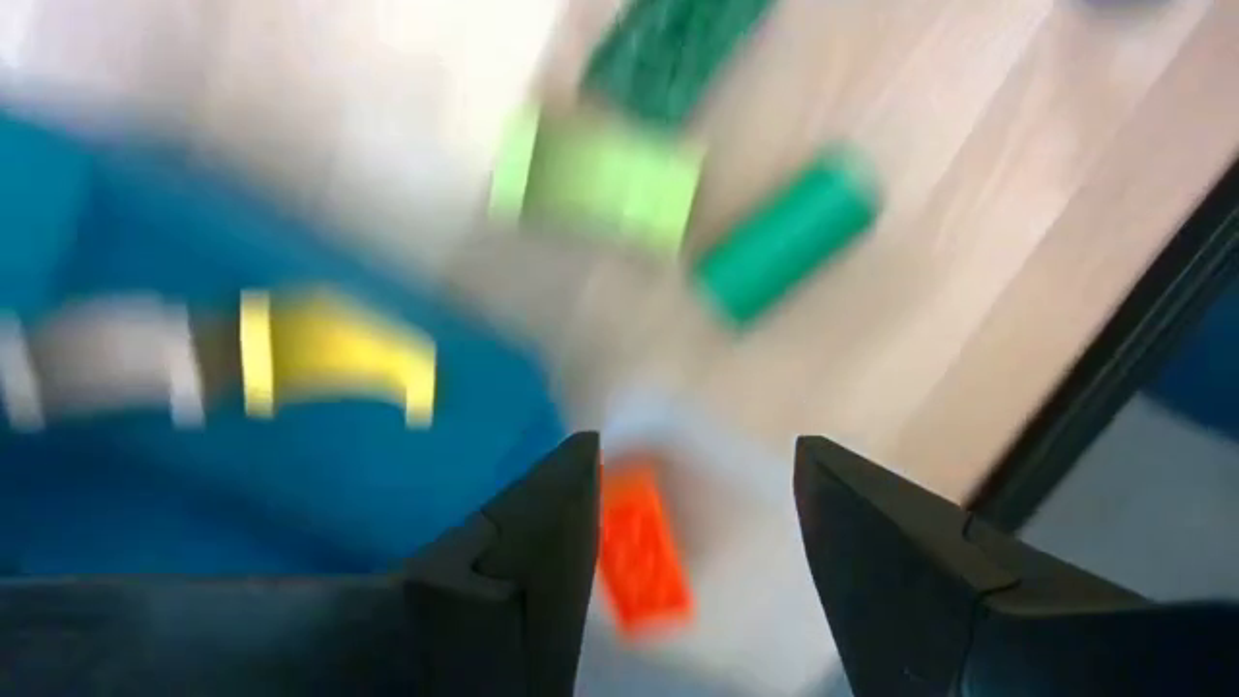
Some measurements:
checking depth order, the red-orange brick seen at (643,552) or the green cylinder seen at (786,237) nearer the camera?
the green cylinder
